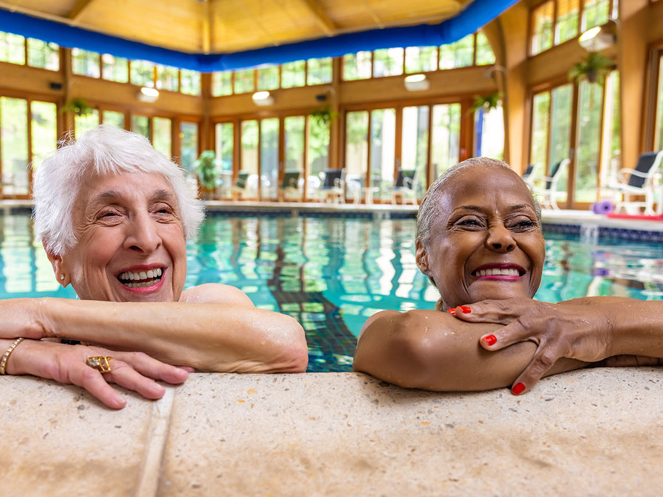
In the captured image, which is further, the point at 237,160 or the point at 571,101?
the point at 237,160

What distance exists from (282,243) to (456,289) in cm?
528

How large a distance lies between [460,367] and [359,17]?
469 inches

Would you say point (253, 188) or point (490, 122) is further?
point (253, 188)

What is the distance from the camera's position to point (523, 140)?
45.4 feet

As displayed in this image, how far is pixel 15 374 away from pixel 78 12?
38.7 feet

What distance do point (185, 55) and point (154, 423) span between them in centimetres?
1359

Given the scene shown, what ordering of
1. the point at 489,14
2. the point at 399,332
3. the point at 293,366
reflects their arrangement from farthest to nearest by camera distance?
the point at 489,14
the point at 293,366
the point at 399,332

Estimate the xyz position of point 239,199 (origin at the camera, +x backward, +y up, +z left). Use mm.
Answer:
(-17773, 1594, 2998)

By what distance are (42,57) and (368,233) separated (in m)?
12.1

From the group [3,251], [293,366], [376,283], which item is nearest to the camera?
[293,366]

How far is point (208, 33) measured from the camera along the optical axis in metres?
13.8

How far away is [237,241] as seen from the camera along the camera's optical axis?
677 centimetres

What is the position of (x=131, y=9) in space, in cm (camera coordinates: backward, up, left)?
(-1203, 530, 443)

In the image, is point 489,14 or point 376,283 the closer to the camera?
point 376,283

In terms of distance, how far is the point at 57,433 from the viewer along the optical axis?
3.12 ft

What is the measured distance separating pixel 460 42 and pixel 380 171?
4157 millimetres

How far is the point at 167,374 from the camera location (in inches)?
44.9

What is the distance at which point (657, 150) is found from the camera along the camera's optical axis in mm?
10187

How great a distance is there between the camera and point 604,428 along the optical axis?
105cm

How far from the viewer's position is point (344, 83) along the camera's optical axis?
54.9 ft

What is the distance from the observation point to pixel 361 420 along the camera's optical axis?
41.6 inches

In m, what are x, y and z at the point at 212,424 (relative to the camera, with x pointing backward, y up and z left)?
(-1.02, -0.33, 0.22)
